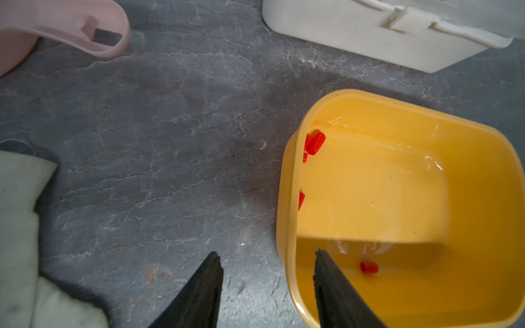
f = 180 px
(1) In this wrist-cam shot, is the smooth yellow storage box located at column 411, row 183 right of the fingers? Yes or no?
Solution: yes
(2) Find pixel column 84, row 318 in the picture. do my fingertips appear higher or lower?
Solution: higher
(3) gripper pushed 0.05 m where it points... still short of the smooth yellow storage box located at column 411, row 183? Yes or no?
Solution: yes
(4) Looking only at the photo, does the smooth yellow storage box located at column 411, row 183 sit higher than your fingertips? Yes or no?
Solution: yes
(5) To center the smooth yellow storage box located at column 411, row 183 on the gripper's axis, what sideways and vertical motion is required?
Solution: right 0.177 m; down 0.037 m
